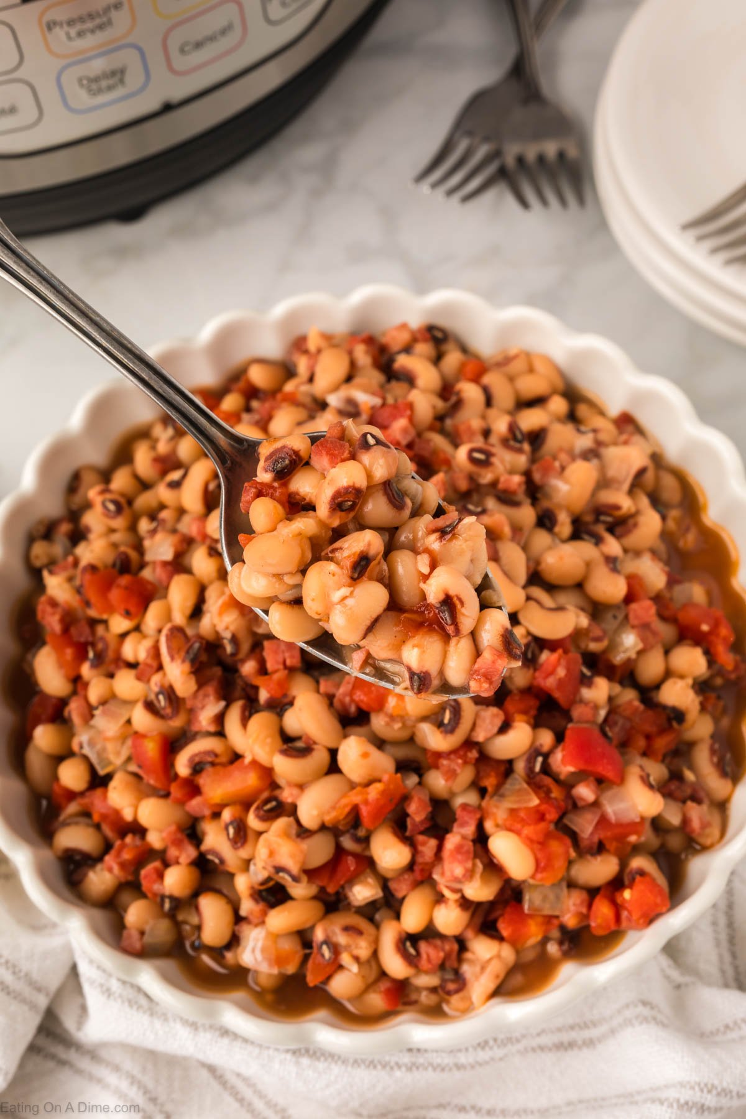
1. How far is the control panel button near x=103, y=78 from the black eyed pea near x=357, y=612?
150 millimetres
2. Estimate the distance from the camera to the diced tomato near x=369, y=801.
328 millimetres
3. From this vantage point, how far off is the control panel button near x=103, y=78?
350 millimetres
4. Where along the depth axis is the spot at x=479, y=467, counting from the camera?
348 millimetres
